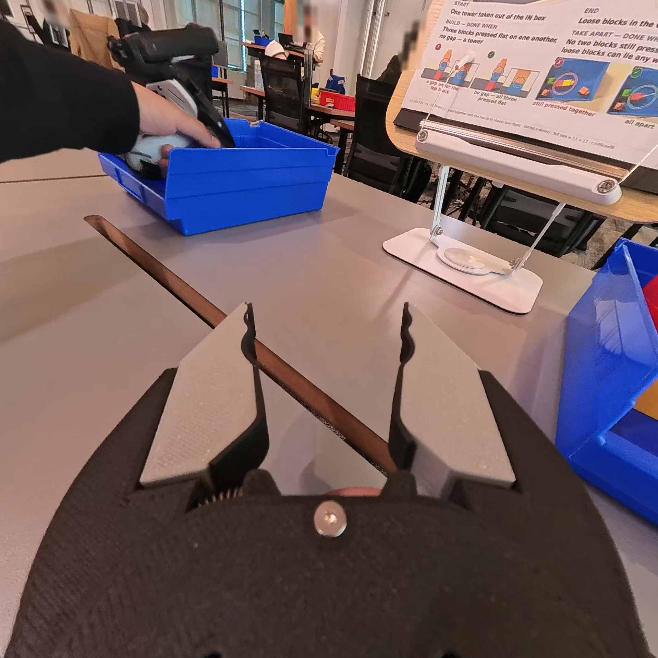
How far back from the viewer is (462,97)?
318 mm

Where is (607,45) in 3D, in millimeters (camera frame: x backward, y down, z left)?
(-253, -260, -255)

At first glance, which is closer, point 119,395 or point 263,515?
point 263,515

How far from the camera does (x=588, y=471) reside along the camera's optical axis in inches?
7.26

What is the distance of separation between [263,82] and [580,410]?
3.272 metres

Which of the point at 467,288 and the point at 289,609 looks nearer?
the point at 289,609

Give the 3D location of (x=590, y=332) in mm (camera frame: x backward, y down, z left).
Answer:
(-259, 4, -245)

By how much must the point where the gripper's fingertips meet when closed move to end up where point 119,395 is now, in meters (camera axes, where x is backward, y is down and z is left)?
(-0.034, 0.060, 0.141)

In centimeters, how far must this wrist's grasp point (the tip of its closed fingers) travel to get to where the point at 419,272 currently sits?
28.2

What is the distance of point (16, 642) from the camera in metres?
0.040

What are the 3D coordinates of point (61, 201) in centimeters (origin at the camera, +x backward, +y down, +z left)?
(-37.8, -17.5, 36.7)

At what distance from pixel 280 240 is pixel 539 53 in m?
0.343

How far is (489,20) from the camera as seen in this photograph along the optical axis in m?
0.298

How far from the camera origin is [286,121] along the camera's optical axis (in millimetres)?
2510

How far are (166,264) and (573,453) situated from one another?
39.5cm

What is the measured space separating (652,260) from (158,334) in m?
0.519

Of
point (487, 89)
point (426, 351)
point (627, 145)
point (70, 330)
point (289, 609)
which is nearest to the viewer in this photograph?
point (289, 609)

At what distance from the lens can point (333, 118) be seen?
8.130 ft

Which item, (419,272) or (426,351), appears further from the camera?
(419,272)

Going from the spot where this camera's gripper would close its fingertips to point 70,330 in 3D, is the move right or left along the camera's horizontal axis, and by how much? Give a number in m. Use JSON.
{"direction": "left", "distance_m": 0.206}

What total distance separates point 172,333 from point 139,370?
0.138ft

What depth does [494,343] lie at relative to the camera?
11.78 inches

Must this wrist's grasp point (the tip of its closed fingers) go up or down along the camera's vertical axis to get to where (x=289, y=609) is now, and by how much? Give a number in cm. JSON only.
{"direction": "down", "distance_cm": 5.5}

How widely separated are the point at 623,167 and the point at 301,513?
39.0cm

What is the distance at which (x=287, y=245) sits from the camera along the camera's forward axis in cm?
39.3

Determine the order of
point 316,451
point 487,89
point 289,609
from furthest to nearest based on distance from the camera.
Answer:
point 487,89, point 316,451, point 289,609

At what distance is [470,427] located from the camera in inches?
2.80
